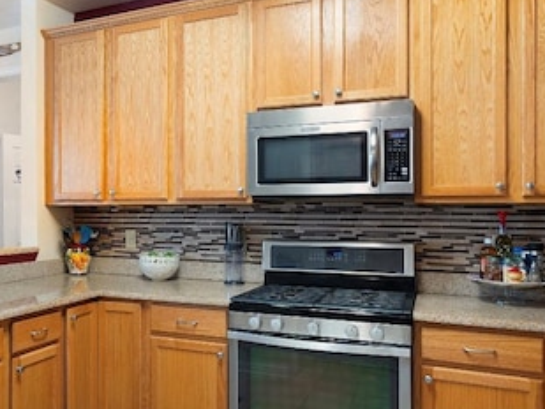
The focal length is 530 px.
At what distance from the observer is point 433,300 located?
8.12 feet

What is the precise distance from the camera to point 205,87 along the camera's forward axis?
107 inches

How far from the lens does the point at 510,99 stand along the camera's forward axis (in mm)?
2362

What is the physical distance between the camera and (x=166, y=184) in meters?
2.77

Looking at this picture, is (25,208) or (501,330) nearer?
(501,330)

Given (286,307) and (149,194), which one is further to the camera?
(149,194)

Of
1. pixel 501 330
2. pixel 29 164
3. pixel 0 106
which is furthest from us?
pixel 0 106

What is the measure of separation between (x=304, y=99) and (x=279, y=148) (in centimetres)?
26

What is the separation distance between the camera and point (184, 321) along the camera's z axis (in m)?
2.41

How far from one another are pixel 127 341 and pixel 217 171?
3.11 ft

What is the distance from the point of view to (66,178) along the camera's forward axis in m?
2.92

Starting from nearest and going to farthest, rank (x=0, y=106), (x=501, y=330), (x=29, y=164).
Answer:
(x=501, y=330) < (x=29, y=164) < (x=0, y=106)

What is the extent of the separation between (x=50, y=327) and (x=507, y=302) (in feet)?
6.42

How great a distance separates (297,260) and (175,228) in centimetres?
77

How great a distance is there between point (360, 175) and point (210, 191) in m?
0.74

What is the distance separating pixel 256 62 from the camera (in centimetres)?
263

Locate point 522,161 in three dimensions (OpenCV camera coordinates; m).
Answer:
(0.95, -0.17, 2.34)

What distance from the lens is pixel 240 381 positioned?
230 centimetres

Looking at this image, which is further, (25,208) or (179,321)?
(25,208)

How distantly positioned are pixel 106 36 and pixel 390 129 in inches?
63.4

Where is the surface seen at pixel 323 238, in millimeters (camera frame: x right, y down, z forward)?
(240, 180, 2833)

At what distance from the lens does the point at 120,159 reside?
9.29 feet

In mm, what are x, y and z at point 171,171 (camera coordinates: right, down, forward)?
(-540, -172, 2765)
